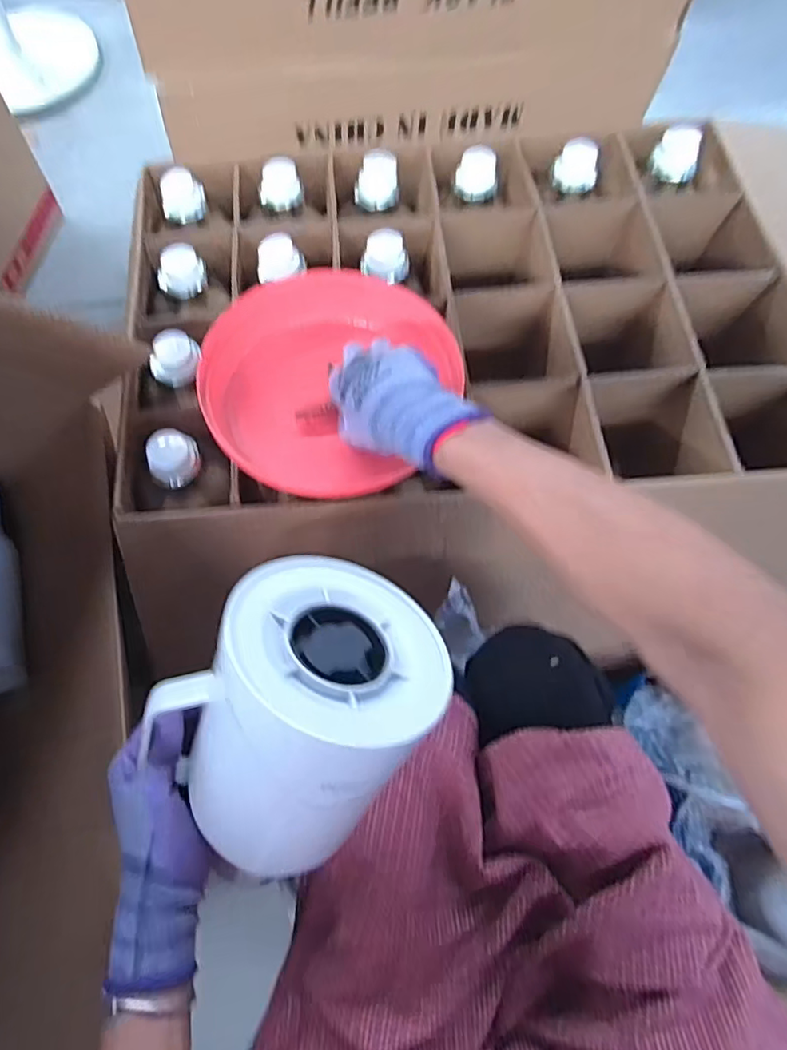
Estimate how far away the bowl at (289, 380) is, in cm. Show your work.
Edges: (196, 383), (466, 383)
Actual span ≈ 25.0 cm
Apparent span = 466 − 196 = 270 px
Focal length ≈ 570 px
Depth = focal length × actual span / apparent span = 570 × 25.0 / 270 = 52.8 cm
